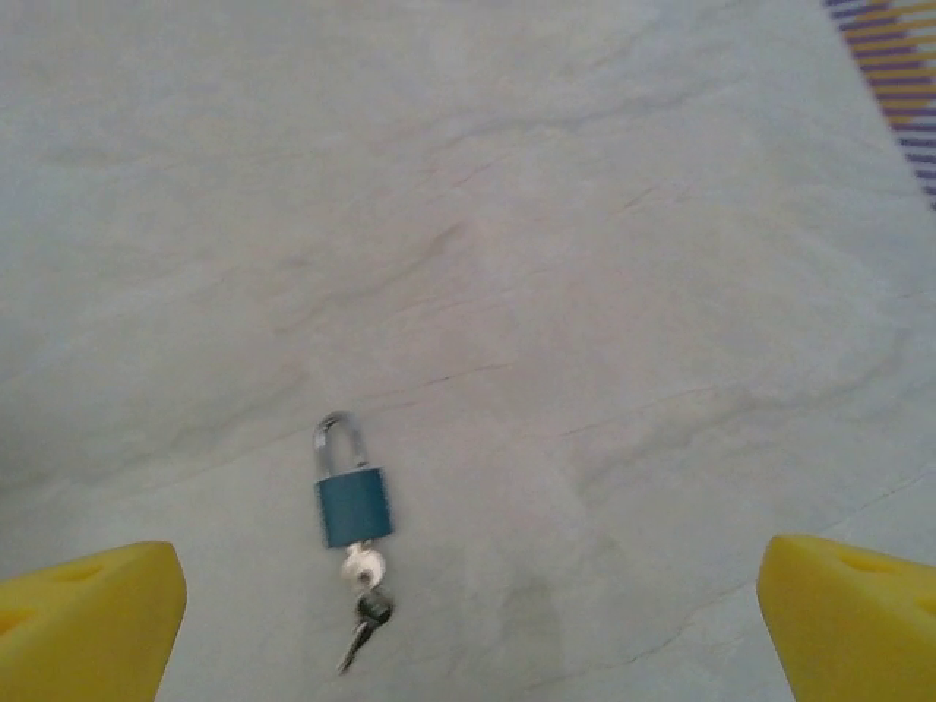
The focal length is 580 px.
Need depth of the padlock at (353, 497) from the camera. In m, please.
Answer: Roughly 0.21 m
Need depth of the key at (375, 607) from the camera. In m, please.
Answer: Roughly 0.20 m
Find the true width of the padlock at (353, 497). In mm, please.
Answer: Roughly 24 mm
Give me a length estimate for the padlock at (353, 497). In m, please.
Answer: Roughly 0.05 m
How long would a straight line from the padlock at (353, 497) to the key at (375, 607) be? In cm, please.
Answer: Roughly 4 cm
